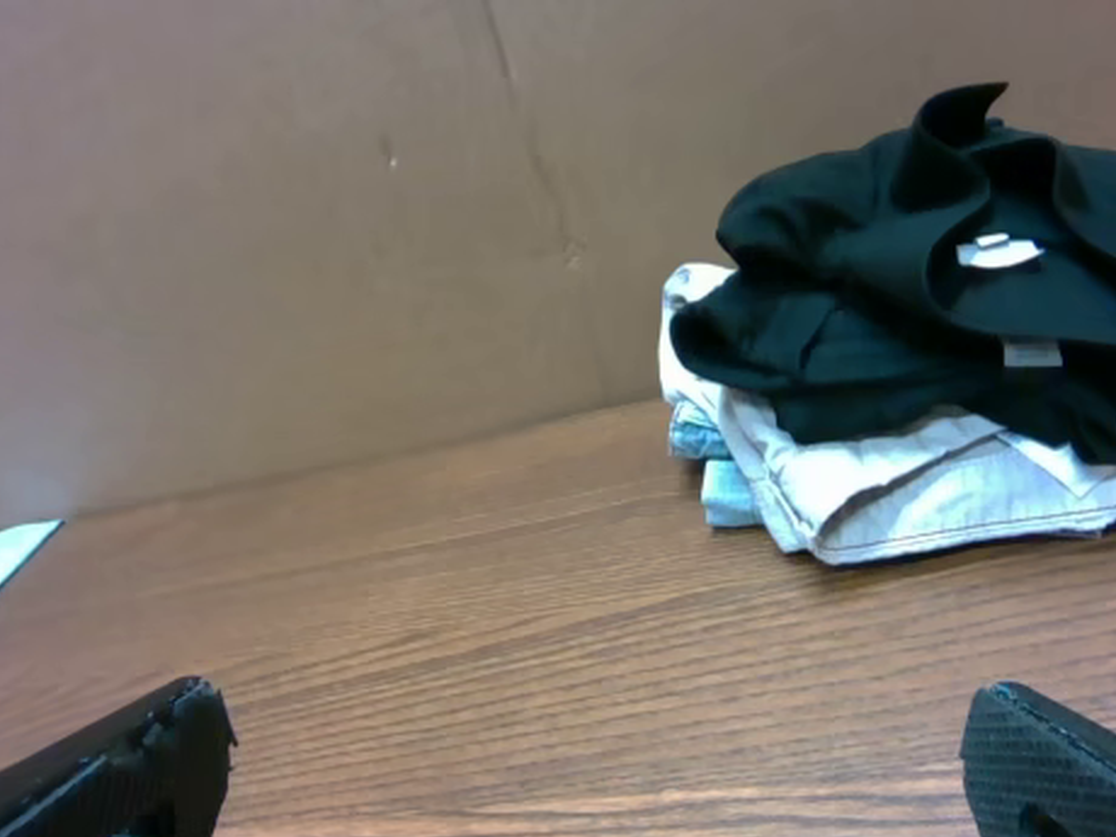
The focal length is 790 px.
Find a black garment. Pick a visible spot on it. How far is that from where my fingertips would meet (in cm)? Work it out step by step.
Where the fingertips would meet: pixel (593, 722), depth ~ 9.5 cm
Black garment: pixel (852, 326), depth ~ 36.6 cm
Forward = object depth - fingertip depth = 36.6 - 9.5 = 27.1 cm
Right of the fingertips ~ 12.0 cm
Down from the fingertips ~ -8.5 cm
Total distance = sqrt(forward**2 + right**2 + down**2) = sqrt(27.1**2 + 12.0**2 + (-8.5)**2) = 30.8 cm
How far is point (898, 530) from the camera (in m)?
0.368
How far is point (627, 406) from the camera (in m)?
0.646
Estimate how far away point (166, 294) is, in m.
0.639
